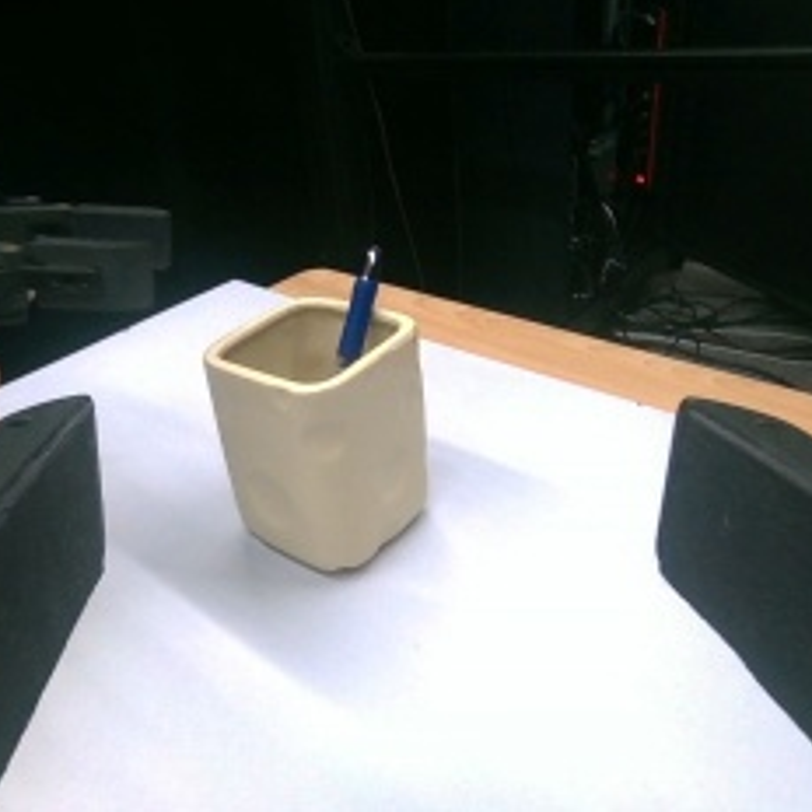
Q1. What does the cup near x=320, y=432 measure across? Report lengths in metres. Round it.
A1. 0.10 m

